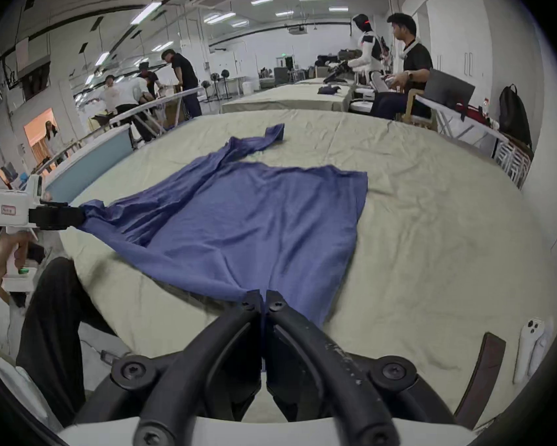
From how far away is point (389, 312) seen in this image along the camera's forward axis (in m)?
0.202

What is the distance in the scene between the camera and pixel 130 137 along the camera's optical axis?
74.1 centimetres

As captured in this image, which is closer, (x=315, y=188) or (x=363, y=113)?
(x=315, y=188)

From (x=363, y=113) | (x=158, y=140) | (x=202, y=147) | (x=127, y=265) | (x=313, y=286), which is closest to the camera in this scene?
(x=313, y=286)

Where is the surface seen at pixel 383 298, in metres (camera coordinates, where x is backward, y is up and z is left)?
(-0.217, -0.104, -0.144)

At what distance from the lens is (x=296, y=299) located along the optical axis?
212 millimetres

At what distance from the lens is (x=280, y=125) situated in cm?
58.4

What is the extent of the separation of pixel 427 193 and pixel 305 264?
1.187ft

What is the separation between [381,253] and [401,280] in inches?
2.17

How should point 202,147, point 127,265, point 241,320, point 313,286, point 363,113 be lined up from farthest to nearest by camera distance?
1. point 363,113
2. point 202,147
3. point 127,265
4. point 313,286
5. point 241,320

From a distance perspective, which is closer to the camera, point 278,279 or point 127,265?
point 278,279

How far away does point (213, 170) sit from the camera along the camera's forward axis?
0.458 meters

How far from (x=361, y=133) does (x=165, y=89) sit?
2.978m

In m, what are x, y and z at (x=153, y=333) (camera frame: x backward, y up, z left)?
(-0.192, -0.159, 0.171)

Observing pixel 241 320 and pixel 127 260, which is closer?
pixel 241 320

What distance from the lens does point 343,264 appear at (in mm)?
248

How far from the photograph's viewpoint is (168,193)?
40.3 cm

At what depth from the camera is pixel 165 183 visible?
44.2cm

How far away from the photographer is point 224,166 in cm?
48.1

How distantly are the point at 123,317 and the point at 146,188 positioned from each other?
15.87 inches

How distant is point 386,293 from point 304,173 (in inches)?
12.22

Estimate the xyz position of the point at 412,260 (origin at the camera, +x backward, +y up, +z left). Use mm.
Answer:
(-249, -63, -216)

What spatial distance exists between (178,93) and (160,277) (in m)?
1.158
